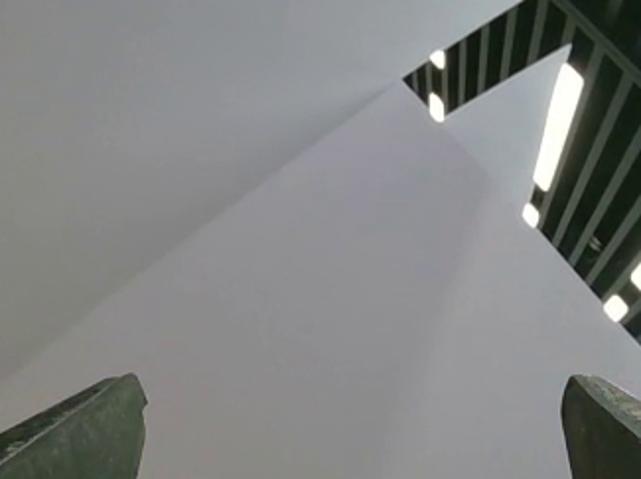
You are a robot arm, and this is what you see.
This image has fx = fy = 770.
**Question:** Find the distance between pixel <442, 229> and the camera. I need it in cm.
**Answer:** 95 cm

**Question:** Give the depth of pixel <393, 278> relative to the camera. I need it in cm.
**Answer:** 94 cm

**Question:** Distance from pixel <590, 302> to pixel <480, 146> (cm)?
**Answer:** 49 cm

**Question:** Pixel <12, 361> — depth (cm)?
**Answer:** 97 cm

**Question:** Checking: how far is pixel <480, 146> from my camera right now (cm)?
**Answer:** 132 cm

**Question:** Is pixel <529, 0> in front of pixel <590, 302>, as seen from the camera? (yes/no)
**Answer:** no

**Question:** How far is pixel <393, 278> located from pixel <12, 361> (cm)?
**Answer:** 48 cm

